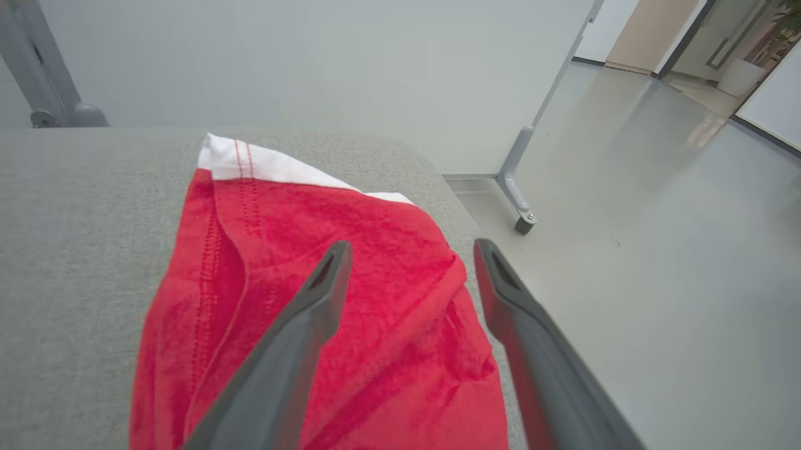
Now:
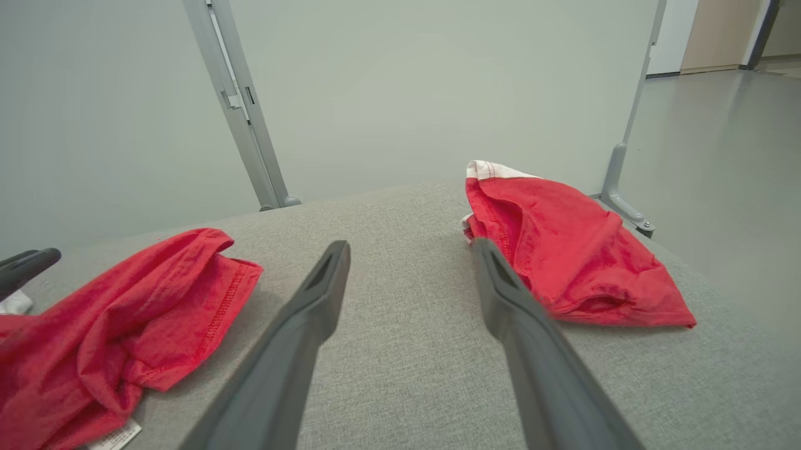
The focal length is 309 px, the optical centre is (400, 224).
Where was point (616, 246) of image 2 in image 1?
[433, 342]
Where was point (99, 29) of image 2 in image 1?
out of view
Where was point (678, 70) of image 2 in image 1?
[603, 61]
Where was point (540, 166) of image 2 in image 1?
[443, 132]
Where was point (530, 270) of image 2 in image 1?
hidden
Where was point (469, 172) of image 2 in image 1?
[203, 158]
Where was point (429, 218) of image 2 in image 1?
hidden
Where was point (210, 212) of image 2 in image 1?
out of view
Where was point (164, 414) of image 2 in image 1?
out of view
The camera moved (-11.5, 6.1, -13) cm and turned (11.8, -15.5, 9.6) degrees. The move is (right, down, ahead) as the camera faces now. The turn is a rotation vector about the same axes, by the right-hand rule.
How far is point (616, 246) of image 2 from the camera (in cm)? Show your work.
In image 1: (433, 342)
Lens distortion: small
With the camera's turn undone = (433, 342) rotated by (-11.8, 15.5, -9.6) degrees = (562, 420)
Parallax in y = 420 - 246 = 174 px
Pixels from centre = 420 - 224 = 196 px
Depth = (focal length * move down - pixels from centre * move ahead) / parallax = (309 * 6.1 - 196 * (-13)) / 174 = (1884.9 - (-2548)) / 174 = 4432.9 / 174 = 25.5 cm
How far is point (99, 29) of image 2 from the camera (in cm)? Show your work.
In image 1: out of view, so can't triangulate
Depth: about 51.8 cm
